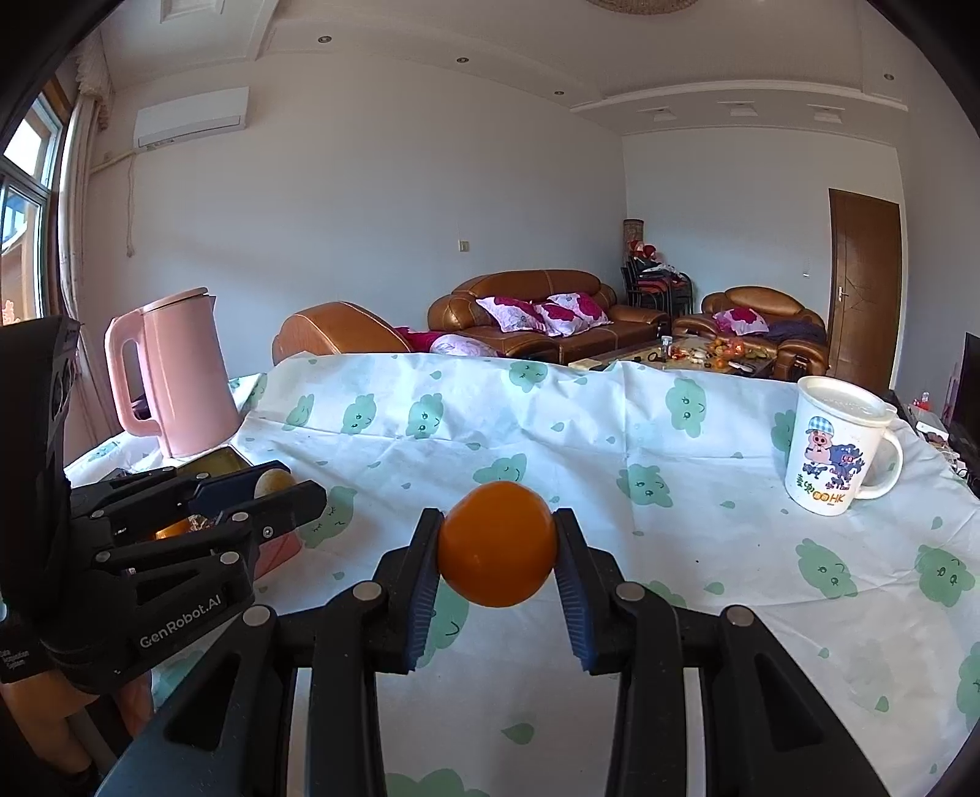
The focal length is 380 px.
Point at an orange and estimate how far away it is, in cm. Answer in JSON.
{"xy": [498, 541], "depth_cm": 9.8}
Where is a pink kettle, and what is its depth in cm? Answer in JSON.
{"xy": [199, 374], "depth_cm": 38.1}
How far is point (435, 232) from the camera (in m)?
2.636
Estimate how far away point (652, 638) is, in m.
0.060
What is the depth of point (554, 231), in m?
3.358
